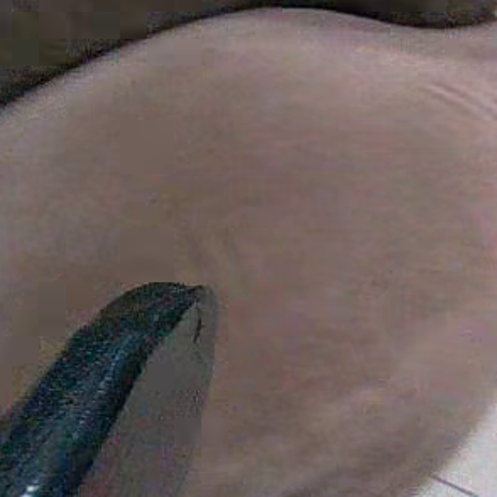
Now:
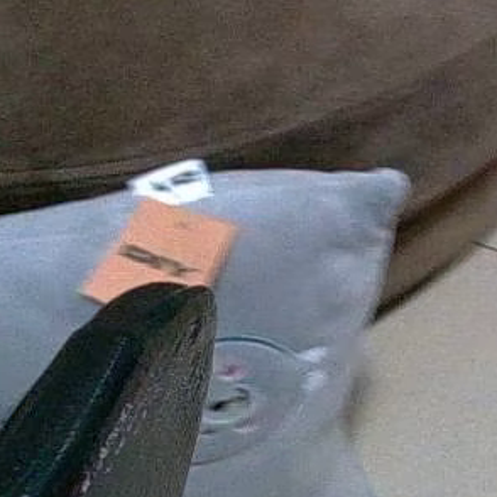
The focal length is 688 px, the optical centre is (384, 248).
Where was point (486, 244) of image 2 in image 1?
[440, 479]
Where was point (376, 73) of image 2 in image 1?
[329, 469]
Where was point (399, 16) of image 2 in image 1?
[347, 428]
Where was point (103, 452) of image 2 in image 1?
on the gripper
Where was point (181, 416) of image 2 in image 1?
on the gripper
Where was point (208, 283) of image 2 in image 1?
out of view
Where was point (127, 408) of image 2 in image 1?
on the gripper
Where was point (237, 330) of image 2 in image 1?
out of view
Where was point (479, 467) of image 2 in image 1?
out of view
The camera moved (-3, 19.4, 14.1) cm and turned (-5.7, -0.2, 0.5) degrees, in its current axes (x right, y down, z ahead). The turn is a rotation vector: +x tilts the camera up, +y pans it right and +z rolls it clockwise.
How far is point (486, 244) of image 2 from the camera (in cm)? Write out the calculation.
Same point in image 1: (440, 479)
Lens distortion: small
Corrected for the turn = (440, 479) rotated by (5.7, 0.2, -0.5) degrees = (443, 405)
Parallax in y = 405 − 244 = 161 px
Pixels from centre = 405 − 248 = 157 px
Depth = (focal length × move down − pixels from centre × move ahead) / parallax = (688 × 19.4 − 157 × 14.1) / 161 = (13347.2 − 2213.7) / 161 = 11133.5 / 161 = 69.2 cm
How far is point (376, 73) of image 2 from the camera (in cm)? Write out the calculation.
Same point in image 1: (329, 469)
Lens distortion: small
Corrected for the turn = (329, 469) rotated by (5.7, 0.2, -0.5) degrees = (334, 396)
Parallax in y = 396 − 73 = 323 px
Pixels from centre = 396 − 248 = 148 px
Depth = (focal length × move down − pixels from centre × move ahead) / parallax = (688 × 19.4 − 148 × 14.1) / 323 = (13347.2 − 2086.8) / 323 = 11260.4 / 323 = 34.9 cm
